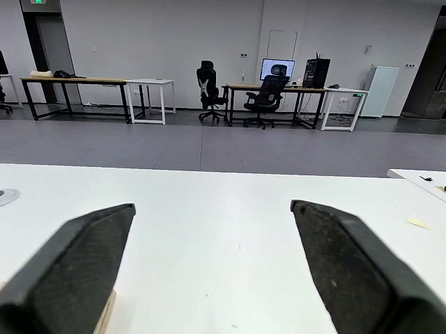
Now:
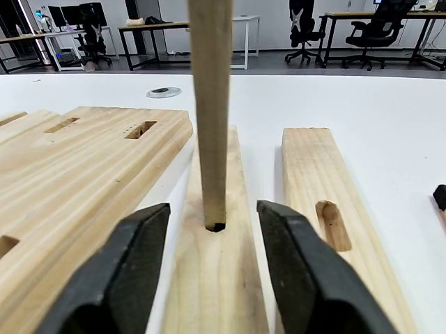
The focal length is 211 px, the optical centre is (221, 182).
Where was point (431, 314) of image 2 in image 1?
out of view
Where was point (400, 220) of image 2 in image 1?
out of view
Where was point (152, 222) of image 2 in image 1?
on the gripper
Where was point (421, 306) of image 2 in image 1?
out of view
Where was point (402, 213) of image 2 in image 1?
out of view
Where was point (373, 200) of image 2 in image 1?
out of view
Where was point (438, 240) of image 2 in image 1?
out of view
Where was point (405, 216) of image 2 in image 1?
out of view
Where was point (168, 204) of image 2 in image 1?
out of view
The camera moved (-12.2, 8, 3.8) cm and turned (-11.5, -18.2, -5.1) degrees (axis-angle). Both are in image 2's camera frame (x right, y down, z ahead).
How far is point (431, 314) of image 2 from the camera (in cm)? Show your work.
In image 1: out of view, so can't triangulate
Depth by eye ≈ 9.0 cm
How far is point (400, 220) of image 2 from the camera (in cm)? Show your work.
In image 1: out of view, so can't triangulate
Depth by eye ≈ 13.0 cm
